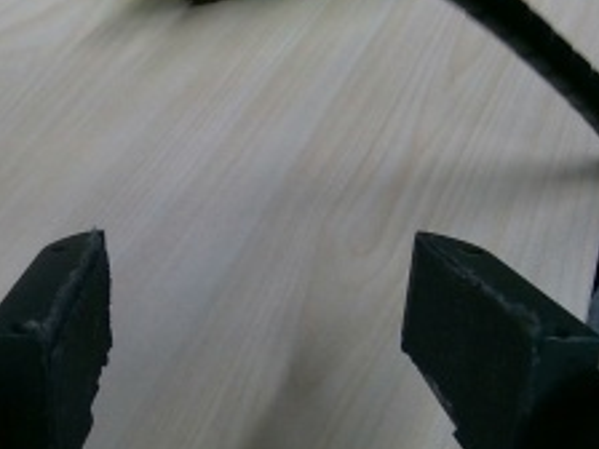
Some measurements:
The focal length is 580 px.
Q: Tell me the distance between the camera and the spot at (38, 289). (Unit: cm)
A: 7.6 cm
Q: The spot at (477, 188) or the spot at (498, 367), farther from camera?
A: the spot at (477, 188)
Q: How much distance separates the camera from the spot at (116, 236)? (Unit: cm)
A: 19.0 cm
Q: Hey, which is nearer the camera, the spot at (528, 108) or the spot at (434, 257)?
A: the spot at (434, 257)
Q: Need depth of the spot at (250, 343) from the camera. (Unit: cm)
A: 17.4 cm
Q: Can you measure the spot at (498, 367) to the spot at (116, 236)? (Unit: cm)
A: 14.0 cm
